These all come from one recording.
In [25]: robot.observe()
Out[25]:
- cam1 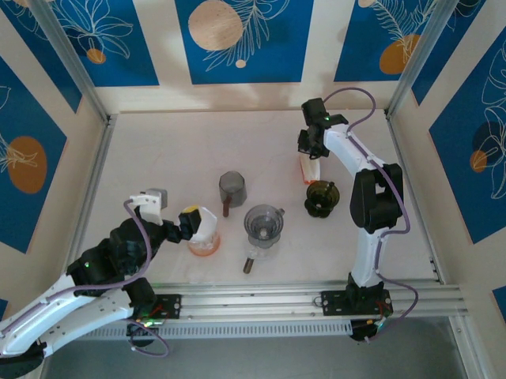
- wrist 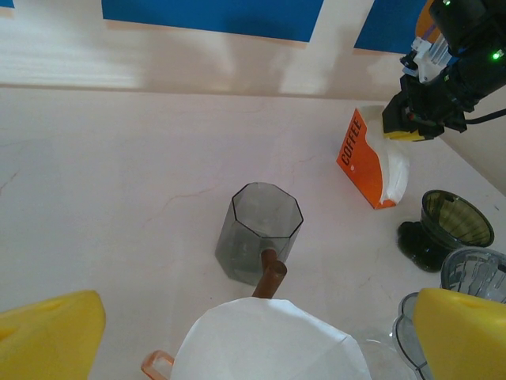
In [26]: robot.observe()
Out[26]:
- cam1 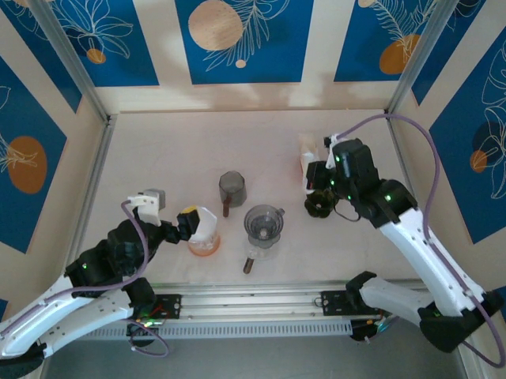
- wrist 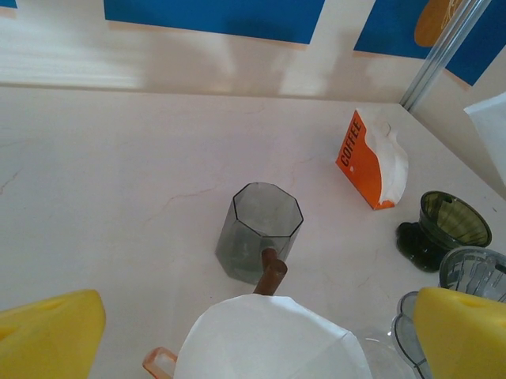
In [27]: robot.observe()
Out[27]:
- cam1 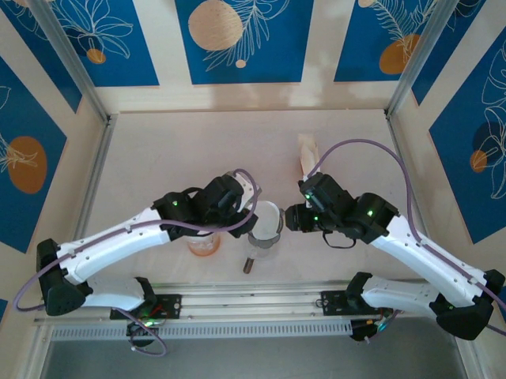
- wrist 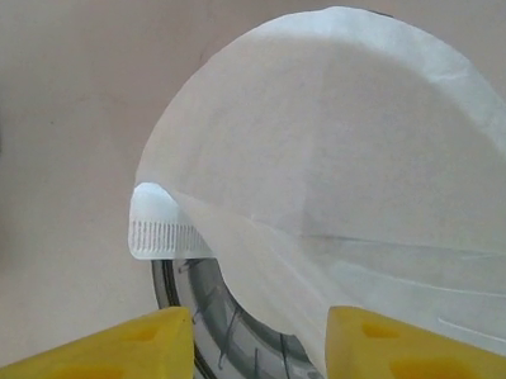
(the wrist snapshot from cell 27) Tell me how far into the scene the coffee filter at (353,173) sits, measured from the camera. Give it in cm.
14.8

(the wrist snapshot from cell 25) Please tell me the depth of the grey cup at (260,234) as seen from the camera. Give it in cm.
32.2

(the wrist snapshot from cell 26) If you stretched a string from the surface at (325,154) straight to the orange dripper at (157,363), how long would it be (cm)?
49.2

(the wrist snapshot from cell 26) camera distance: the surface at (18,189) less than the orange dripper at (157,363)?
no

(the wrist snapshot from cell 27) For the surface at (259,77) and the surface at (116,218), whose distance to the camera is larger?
surface at (116,218)

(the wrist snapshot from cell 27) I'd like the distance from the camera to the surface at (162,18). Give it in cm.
31.9

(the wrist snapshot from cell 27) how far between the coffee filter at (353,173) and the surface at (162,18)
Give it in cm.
22.0

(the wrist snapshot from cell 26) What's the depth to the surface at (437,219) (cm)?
49.5

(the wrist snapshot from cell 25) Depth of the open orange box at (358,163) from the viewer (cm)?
54.9

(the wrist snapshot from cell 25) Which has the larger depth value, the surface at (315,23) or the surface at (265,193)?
surface at (315,23)

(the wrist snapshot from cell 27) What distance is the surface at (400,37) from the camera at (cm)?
11.8

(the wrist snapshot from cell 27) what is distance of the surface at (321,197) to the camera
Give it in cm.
15.4

